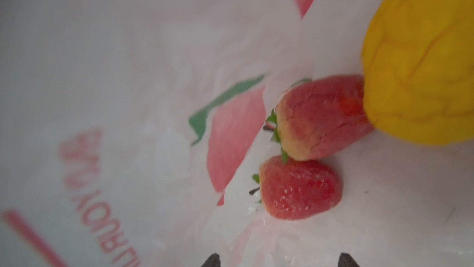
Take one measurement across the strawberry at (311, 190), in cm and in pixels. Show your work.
Real size ≈ 5.7 cm
Opposite edges: (260, 184), (342, 195)
Size in pixels = √((342 - 260)² + (195 - 184)²) = 83 px
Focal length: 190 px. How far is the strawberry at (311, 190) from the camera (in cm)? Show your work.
Depth = focal length × real size / size in pixels = 190 × 5.7 / 83 = 13.0 cm
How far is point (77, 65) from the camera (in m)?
0.23
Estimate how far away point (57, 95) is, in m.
0.24
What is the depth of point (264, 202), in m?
0.14
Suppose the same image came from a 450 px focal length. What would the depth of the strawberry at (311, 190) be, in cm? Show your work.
Depth = focal length × real size / size in pixels = 450 × 5.7 / 83 = 30.9 cm
